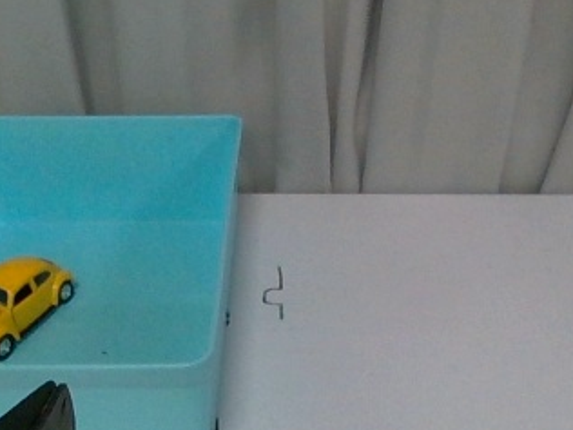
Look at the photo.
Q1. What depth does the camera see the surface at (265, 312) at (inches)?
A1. 21.3 in

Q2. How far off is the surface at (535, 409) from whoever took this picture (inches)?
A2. 18.0 in

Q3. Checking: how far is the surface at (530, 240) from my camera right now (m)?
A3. 0.647 m

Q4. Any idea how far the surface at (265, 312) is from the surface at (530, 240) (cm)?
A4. 26.1 cm

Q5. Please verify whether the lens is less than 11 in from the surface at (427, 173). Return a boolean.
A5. False

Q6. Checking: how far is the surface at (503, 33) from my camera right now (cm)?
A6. 58.8 cm

